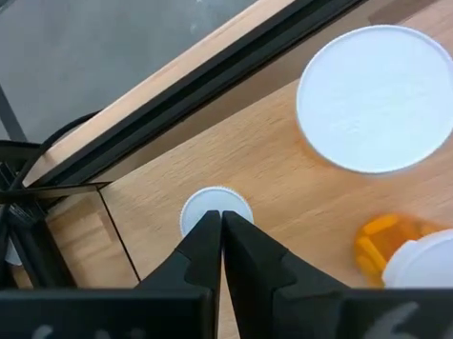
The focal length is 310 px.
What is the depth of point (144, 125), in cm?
21.2
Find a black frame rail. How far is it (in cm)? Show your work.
Pixel: (200, 102)
Edges: (189, 73), (208, 103)
Size in the image = sqrt((208 - 189)**2 + (103 - 73)**2) = 36 px
True size ~ 2.3 cm
Distance from the camera = focal length * true size / size in the image = 310 * 2.3 / 36 = 19.8 cm
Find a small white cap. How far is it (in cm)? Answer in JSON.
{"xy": [210, 201], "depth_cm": 12.4}
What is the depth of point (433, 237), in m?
0.094
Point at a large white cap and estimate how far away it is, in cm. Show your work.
Pixel: (379, 96)
Edges: (379, 25), (379, 172)
Size in the image = 172 - 25 = 147 px
True size ~ 4.6 cm
Distance from the camera = focal length * true size / size in the image = 310 * 4.6 / 147 = 9.7 cm
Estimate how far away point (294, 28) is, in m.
0.193
